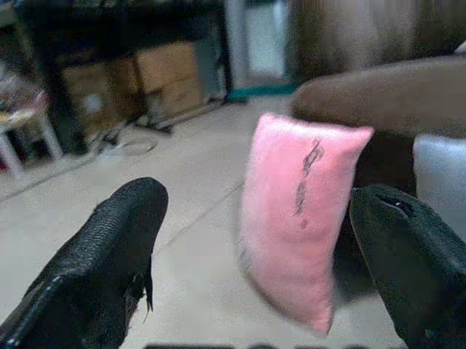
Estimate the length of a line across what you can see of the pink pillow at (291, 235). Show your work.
Physical size: about 36.3 cm
Edge pixels: (276, 306), (316, 122)
Apparent size = sqrt((316 - 276)^2 + (306 - 122)^2) = 188 px
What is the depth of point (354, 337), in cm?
53.1
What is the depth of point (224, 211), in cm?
92.7
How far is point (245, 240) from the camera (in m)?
0.625
